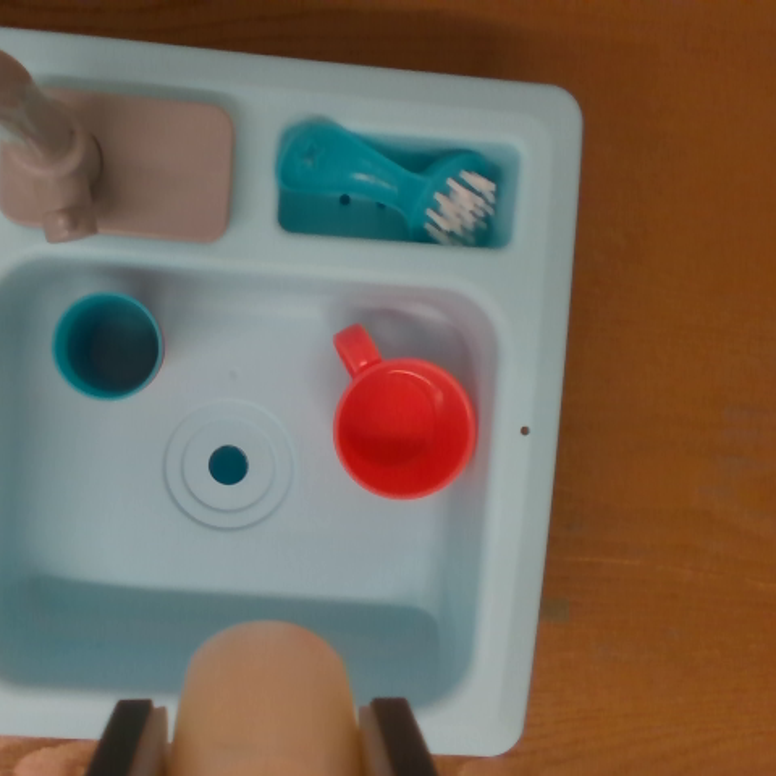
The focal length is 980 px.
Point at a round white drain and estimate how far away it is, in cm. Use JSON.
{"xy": [228, 453], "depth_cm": 45.1}
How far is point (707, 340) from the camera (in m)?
0.495
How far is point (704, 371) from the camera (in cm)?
49.6
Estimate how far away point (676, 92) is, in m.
0.484
